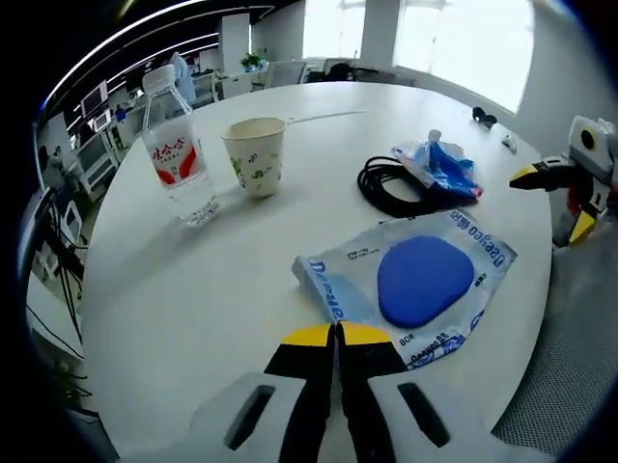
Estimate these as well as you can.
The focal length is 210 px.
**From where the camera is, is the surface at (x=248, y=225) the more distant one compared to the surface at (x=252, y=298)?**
Yes

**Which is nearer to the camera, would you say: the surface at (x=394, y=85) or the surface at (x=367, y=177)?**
The surface at (x=367, y=177)

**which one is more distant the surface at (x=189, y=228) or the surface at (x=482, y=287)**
The surface at (x=189, y=228)

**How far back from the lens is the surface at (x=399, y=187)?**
25.7 centimeters

